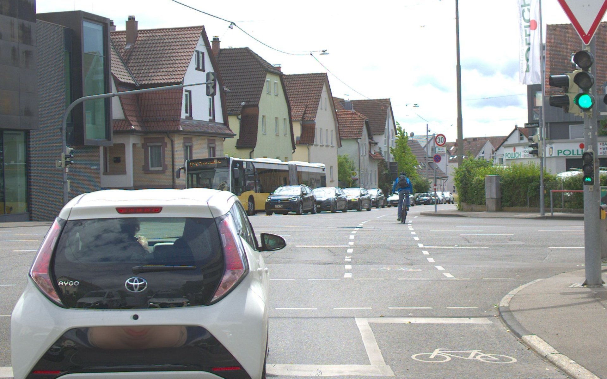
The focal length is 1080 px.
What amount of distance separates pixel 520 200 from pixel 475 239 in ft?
65.9

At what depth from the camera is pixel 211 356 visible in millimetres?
6385

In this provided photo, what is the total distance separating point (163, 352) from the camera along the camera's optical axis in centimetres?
639

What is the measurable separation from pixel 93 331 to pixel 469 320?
665 cm

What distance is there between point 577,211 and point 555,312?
32.3 meters

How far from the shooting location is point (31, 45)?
45.1 metres

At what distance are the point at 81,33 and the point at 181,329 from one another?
45472 millimetres

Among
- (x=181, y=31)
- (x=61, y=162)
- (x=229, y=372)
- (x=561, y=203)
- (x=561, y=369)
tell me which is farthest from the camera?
(x=181, y=31)

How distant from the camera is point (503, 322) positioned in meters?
11.9

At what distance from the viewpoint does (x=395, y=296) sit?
14.5 m

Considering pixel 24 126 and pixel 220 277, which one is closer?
pixel 220 277

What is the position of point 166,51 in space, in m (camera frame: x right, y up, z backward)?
(-7.89, 7.81, -63.44)

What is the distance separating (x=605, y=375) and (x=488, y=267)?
1157 cm

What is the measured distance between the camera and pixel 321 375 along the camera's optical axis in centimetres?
857

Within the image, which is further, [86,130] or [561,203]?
[86,130]

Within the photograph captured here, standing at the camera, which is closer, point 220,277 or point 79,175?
point 220,277

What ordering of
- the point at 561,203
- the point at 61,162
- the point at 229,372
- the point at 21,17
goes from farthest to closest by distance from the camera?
1. the point at 61,162
2. the point at 21,17
3. the point at 561,203
4. the point at 229,372

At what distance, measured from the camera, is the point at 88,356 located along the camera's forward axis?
6.17 meters

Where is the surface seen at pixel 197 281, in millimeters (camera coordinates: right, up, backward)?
(-625, -576, -6514)

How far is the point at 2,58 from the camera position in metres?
42.8

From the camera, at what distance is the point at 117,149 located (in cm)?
6171

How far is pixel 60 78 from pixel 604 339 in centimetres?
4103

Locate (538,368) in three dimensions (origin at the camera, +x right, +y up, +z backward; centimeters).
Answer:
(200, -153, -916)
